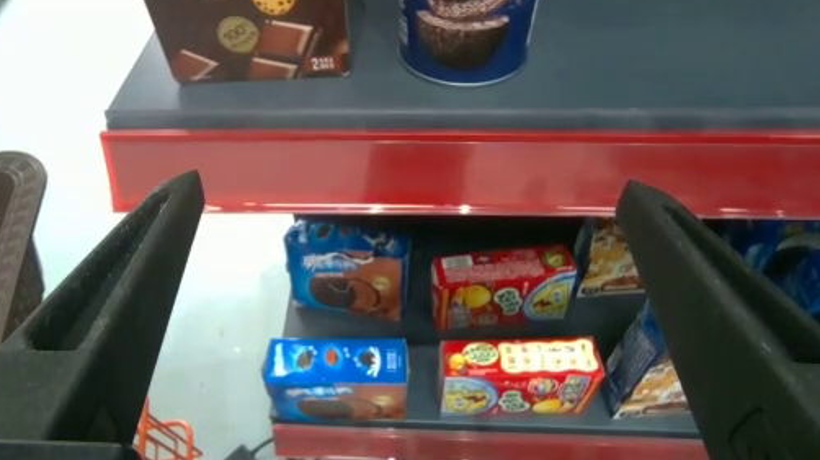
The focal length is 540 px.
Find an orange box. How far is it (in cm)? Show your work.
Position in the image: (518, 375)
Edge pixels: (440, 378), (603, 375)
Span in the image = √((603 − 440)² + (378 − 375)²) = 163 px
Physical span ≈ 14.3 cm
Depth = focal length × physical span / span in the image = 540 × 14.3 / 163 = 47.4 cm
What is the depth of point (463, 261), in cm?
53.7
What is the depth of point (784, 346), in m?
0.084
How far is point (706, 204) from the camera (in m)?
0.236
